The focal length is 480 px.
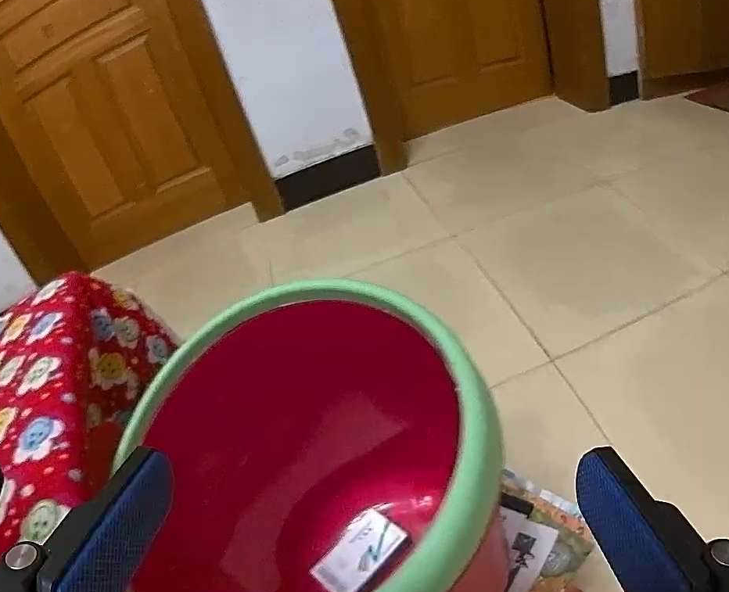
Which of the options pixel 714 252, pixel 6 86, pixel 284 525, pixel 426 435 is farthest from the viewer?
pixel 6 86

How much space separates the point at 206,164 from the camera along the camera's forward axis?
5.383 feet

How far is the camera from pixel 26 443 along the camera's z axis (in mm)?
237

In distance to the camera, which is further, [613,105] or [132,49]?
[613,105]

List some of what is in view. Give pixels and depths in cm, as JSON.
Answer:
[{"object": "packet", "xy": [362, 552], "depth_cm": 39.0}]

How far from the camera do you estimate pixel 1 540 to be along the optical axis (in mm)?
183

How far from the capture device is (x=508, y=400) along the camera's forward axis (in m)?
0.824

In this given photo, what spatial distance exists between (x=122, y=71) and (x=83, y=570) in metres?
1.722

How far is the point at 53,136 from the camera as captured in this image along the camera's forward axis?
1.411 metres

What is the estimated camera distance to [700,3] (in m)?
1.407

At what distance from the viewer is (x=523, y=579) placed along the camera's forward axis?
34.7 cm

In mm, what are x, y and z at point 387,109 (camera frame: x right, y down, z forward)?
(73, -611, 1502)

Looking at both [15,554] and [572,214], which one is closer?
[15,554]

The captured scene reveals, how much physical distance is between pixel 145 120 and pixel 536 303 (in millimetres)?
1391

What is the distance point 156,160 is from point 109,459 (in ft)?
5.056

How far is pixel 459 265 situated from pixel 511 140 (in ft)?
2.340

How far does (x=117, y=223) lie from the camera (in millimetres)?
1666

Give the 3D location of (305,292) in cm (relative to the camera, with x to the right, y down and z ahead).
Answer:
(-3.8, -0.2, 31.1)
